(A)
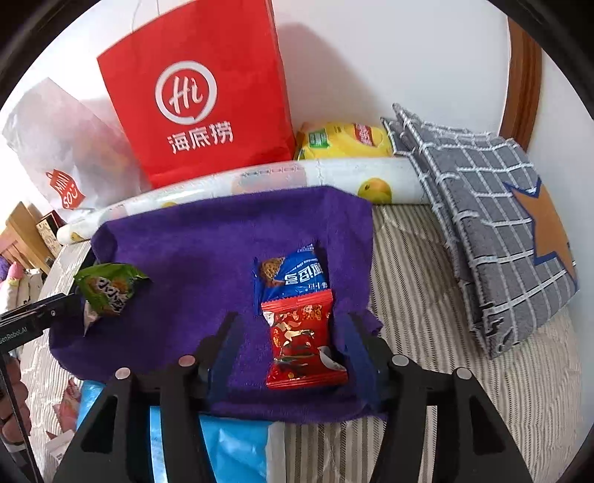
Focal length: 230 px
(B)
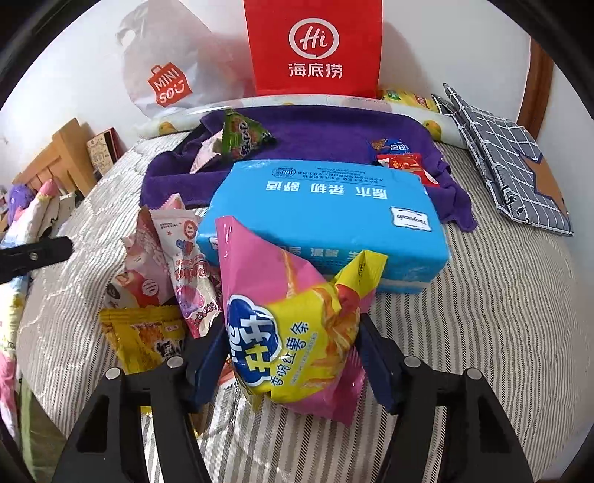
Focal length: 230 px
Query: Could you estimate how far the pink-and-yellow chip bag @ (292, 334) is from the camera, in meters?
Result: 0.079 m
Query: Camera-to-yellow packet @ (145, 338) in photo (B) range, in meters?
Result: 0.108 m
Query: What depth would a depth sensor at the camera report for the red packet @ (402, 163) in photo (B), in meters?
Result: 0.213 m
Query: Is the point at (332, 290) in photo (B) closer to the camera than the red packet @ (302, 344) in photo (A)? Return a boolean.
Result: true
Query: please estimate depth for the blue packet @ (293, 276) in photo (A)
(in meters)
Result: 0.185 m
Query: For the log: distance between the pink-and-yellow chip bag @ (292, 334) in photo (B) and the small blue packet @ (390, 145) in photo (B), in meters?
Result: 0.272 m
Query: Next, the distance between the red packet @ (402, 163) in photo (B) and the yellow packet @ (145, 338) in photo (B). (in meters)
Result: 0.275 m
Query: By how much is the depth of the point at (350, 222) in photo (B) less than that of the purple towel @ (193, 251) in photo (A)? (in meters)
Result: 0.113 m
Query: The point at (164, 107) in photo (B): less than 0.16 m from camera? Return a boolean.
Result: false
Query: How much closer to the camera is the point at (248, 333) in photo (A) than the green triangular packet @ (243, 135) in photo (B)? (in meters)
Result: 0.072 m
